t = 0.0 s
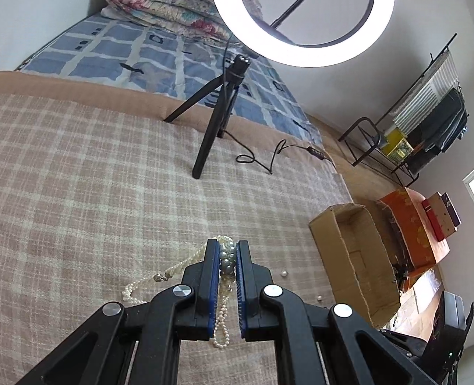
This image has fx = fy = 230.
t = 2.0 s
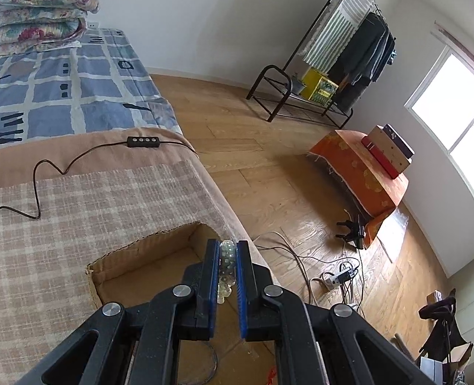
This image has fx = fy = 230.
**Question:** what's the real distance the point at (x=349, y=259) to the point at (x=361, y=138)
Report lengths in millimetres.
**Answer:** My estimate is 1076 millimeters.

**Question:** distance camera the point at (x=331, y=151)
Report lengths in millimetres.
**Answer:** It's roughly 1457 millimeters from the lens.

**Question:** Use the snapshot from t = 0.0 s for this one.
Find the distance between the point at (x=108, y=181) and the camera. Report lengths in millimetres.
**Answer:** 277 millimeters from the camera.

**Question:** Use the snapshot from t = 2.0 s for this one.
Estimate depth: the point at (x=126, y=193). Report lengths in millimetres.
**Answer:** It's 341 millimeters away.

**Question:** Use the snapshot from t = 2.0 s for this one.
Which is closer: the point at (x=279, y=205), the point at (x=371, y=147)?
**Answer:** Pretty sure it's the point at (x=279, y=205).

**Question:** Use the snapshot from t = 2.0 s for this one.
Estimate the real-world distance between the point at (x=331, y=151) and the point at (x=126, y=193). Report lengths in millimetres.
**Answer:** Just about 1420 millimeters.

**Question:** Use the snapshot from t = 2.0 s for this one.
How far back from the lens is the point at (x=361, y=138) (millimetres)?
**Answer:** Roughly 1645 millimeters from the viewpoint.

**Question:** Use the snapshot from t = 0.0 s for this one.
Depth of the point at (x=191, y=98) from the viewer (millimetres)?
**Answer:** Looks like 367 millimeters.

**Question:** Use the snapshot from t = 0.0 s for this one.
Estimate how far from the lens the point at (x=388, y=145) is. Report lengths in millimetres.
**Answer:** The point at (x=388, y=145) sits about 1901 millimeters away.

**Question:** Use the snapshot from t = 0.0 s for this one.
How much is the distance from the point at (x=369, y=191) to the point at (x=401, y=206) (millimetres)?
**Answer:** ~332 millimeters

